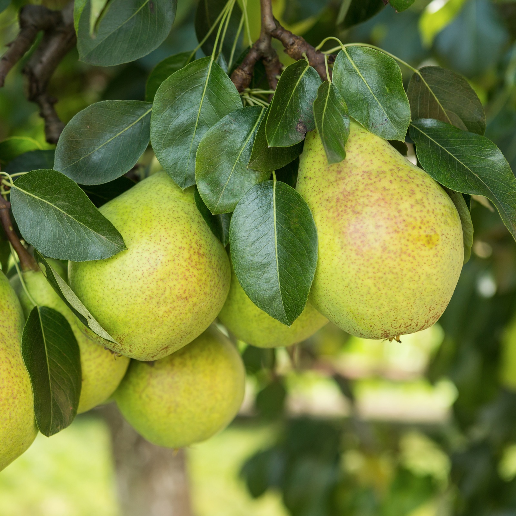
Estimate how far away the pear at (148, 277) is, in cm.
96.2
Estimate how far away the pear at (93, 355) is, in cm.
99.5
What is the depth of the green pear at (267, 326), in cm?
100.5
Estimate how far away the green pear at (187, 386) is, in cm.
104.1
